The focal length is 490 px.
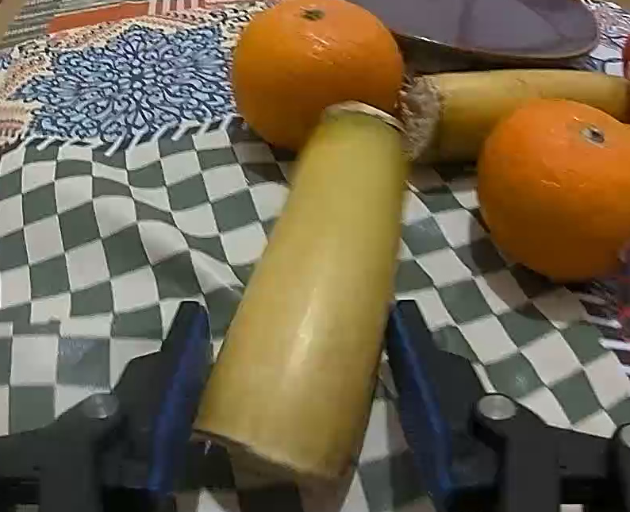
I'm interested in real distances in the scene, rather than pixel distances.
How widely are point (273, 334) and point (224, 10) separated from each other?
26.5 centimetres

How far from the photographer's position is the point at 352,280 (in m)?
0.11

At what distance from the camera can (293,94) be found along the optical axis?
16.0 centimetres

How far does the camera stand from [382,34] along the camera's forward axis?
16.9cm

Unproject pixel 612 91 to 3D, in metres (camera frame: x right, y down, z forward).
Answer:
(0.128, -0.065, 0.171)

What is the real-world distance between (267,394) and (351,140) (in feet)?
0.28

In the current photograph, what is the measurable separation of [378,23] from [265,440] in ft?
0.50

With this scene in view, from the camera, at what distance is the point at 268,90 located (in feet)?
0.53

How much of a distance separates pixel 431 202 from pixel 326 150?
0.05 meters

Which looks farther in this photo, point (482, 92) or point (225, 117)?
point (225, 117)

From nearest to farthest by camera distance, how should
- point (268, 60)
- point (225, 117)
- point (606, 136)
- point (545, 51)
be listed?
point (606, 136), point (268, 60), point (225, 117), point (545, 51)

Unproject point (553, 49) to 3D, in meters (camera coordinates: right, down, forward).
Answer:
(0.142, -0.116, 0.243)

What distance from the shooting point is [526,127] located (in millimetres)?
137

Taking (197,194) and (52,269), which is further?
(197,194)

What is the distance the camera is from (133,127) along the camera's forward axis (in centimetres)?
20.3

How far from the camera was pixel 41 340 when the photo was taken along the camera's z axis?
0.398 feet

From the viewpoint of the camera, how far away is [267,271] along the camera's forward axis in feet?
0.38

